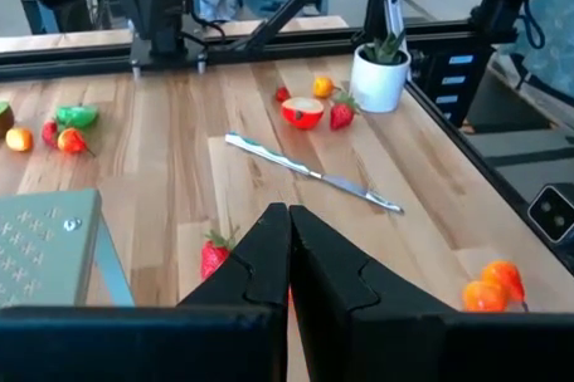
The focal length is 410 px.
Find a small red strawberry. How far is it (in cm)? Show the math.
Location: (344, 109)
Opposite edges: (332, 129), (351, 96)
Size in the image = √((351 - 332)² + (129 - 96)²) = 38 px
Actual size ≈ 5.4 cm
Depth = focal length · actual size / size in the image = 410 · 5.4 / 38 = 58.3 cm
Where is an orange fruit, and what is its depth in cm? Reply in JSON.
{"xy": [485, 293], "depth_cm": 33.3}
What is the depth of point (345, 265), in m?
0.071
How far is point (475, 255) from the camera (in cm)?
39.2
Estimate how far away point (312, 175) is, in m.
0.479
